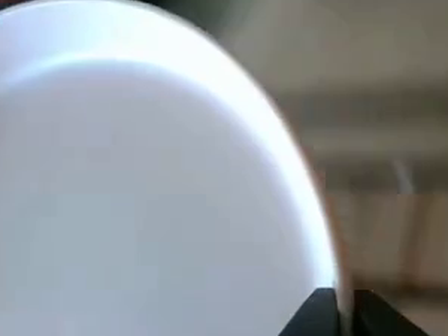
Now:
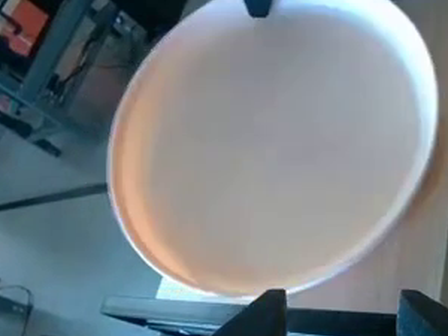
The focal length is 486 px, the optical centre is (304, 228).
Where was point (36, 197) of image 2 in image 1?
out of view
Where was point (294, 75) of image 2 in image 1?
out of view
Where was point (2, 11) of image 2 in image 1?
out of view
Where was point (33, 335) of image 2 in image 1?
out of view
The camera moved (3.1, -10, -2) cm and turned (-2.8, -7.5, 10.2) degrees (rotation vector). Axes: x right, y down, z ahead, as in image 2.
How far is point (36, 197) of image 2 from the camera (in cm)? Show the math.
Match in image 1: out of view, so can't triangulate
Depth ≈ 343.6 cm
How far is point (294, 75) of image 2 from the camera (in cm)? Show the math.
Match in image 1: out of view, so can't triangulate
Depth ≈ 28.4 cm
